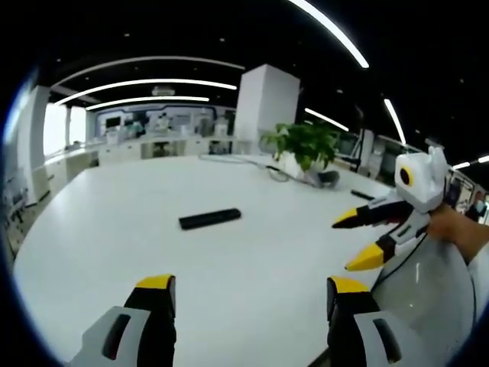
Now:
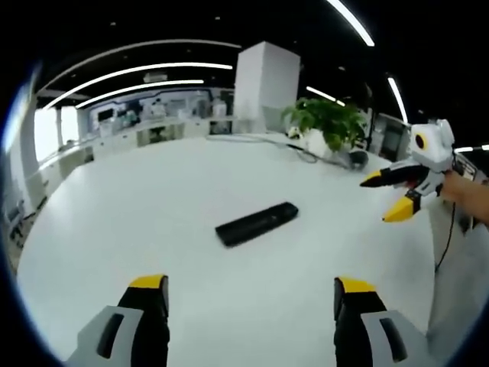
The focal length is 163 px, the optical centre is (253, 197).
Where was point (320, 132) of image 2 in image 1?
[291, 154]
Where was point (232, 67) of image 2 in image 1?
[236, 88]
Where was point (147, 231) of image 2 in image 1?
[139, 217]
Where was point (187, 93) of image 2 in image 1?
[193, 110]
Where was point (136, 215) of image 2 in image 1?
[133, 208]
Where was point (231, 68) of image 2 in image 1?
[235, 88]
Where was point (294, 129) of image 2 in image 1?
[277, 152]
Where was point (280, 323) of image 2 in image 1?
[198, 274]
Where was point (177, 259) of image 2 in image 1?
[153, 233]
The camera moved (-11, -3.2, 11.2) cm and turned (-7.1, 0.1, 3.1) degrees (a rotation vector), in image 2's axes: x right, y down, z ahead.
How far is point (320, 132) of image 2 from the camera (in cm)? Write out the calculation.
Same point in image 1: (291, 154)
Lens distortion: too large to triangulate
Estimated depth ≈ 63.8 cm
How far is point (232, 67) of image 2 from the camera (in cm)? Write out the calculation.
Same point in image 1: (236, 88)
Lens distortion: too large to triangulate
Estimated depth ≈ 367.5 cm
